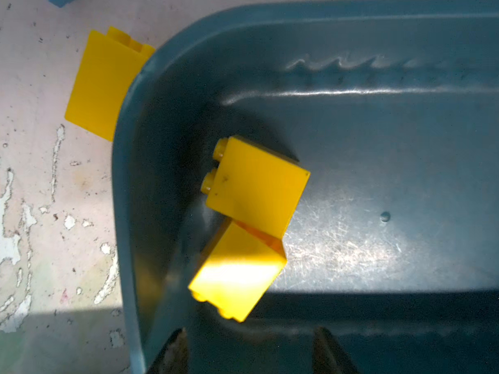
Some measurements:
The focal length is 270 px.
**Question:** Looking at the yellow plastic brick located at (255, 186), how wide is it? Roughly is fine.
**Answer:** 4 centimeters

